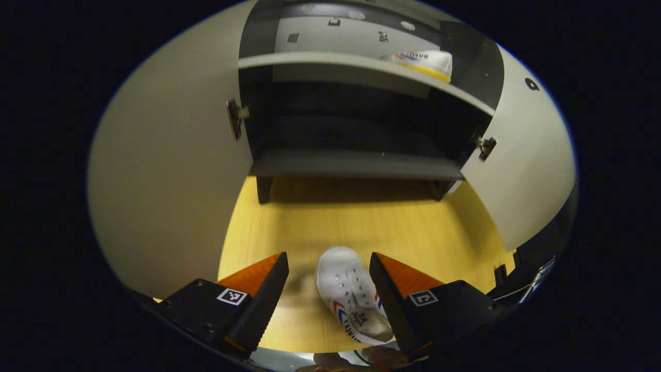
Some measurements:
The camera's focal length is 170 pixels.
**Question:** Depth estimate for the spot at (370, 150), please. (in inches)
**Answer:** ~12.1 inches.

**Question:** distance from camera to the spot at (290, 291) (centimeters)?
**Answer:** ~21.7 centimeters.

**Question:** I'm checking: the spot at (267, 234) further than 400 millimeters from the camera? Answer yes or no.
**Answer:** No.

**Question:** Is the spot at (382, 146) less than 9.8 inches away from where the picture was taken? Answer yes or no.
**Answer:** No.

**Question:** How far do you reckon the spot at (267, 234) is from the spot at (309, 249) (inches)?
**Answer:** ~3.4 inches.

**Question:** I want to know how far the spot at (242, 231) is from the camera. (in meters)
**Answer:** ~0.282 meters.

